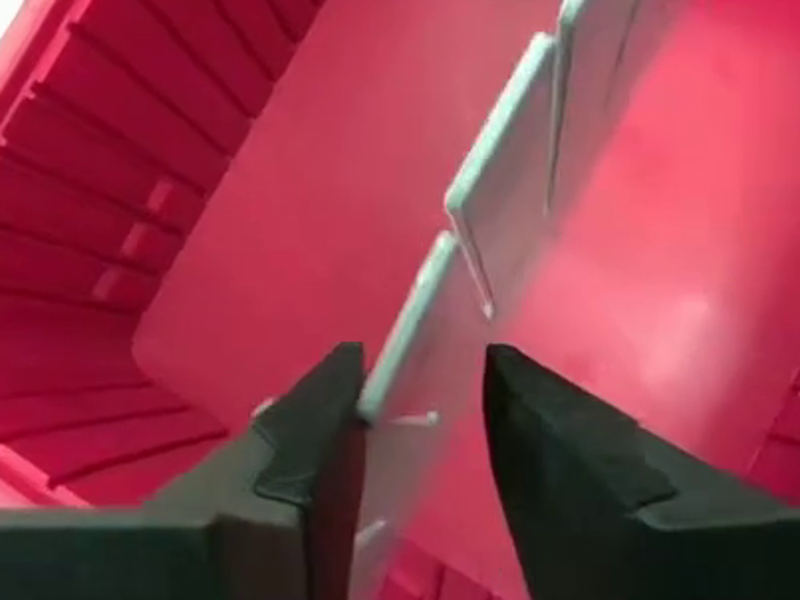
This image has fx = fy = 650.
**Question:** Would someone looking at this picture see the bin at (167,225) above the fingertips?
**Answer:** Yes.

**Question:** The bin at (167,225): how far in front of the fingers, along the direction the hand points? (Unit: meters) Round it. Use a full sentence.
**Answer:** Moving straight along its axis, the tool tip reaches the level of the bin at (167,225) after 0.31 meters.

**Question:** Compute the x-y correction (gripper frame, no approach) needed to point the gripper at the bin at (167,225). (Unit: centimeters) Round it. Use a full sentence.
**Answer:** To center the bin at (167,225) on the tool axis, the gripper moves 14 centimeters left and 7 centimeters down.

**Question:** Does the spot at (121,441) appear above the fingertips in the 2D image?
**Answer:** No.

